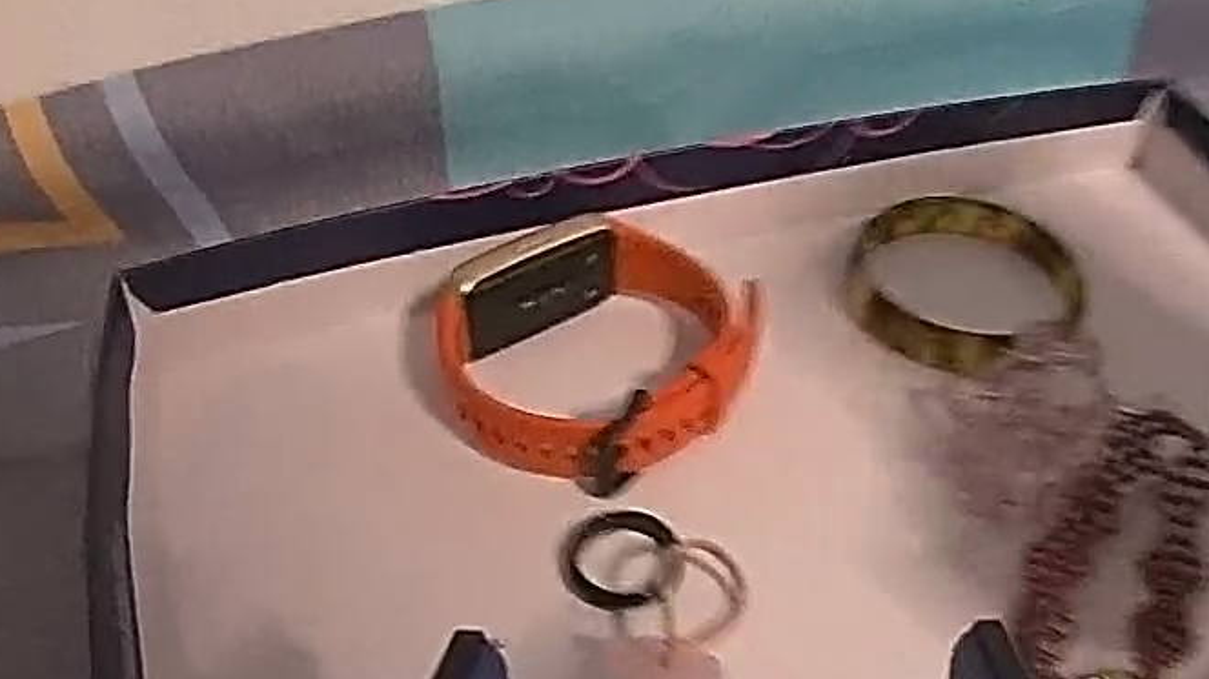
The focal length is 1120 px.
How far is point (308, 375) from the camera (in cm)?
24.8
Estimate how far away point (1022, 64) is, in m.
0.37
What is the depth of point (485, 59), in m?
0.30
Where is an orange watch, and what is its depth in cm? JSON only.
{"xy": [518, 292], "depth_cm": 24.8}
